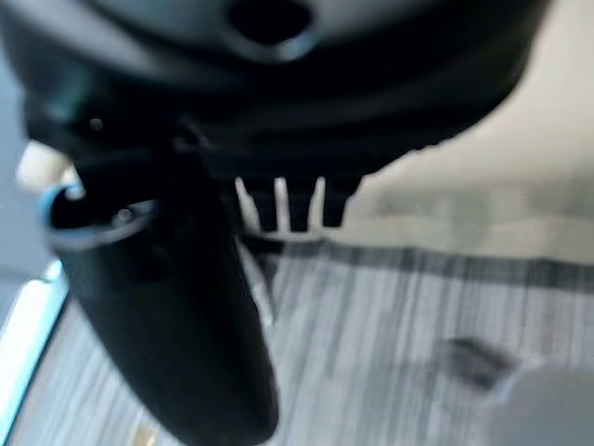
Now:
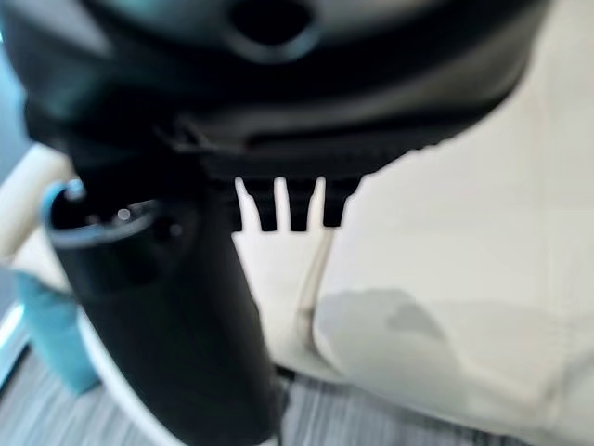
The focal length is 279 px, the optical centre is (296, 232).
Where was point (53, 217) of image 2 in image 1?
on the gripper
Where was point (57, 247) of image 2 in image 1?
on the gripper
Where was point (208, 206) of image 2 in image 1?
on the gripper
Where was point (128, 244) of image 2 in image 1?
on the gripper
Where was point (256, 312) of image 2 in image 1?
on the gripper
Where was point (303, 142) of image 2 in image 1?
on the gripper
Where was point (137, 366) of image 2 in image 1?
on the gripper
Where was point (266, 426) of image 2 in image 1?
on the gripper
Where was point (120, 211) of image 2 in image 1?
on the gripper
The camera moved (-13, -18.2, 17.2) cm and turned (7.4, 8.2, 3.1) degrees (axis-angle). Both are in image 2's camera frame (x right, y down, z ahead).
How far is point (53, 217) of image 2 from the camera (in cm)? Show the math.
Same point in image 1: it moves with the camera, so can't triangulate
Estimated depth ≈ 6.2 cm
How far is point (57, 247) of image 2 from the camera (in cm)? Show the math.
Same point in image 1: it moves with the camera, so can't triangulate
Estimated depth ≈ 6.0 cm
